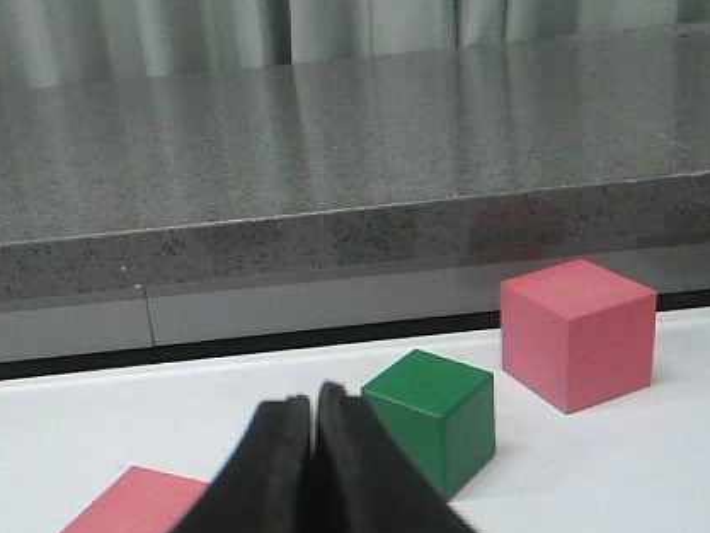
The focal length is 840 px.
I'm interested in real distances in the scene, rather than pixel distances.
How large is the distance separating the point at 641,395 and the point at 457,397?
0.432 ft

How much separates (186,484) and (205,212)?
0.235 meters

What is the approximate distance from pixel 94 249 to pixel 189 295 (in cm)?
6.6

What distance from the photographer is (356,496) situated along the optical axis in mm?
85

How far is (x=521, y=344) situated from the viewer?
0.481 m

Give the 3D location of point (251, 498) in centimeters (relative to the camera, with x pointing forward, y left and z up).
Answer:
(8.4, 1.0, -2.3)

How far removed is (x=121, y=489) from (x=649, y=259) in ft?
1.180

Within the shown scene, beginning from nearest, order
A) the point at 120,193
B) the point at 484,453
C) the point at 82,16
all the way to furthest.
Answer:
the point at 484,453
the point at 120,193
the point at 82,16

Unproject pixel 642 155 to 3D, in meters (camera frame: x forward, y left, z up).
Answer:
(0.561, -0.187, 0.072)

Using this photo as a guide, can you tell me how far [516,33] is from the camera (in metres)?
1.021

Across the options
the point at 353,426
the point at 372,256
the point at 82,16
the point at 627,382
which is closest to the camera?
the point at 353,426

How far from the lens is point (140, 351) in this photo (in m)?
0.547

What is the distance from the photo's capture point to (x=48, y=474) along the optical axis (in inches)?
17.34

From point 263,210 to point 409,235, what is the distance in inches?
3.65

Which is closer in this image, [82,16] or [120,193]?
[120,193]

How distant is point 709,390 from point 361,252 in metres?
0.210

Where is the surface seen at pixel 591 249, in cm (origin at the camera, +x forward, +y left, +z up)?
(53.5, -14.7, 1.1)

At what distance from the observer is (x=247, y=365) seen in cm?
53.3

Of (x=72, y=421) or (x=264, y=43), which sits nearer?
(x=72, y=421)

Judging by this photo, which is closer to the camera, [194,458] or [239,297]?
[194,458]

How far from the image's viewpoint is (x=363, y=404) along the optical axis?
10.8 centimetres

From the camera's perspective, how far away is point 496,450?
0.430m

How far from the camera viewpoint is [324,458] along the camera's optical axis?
100 mm
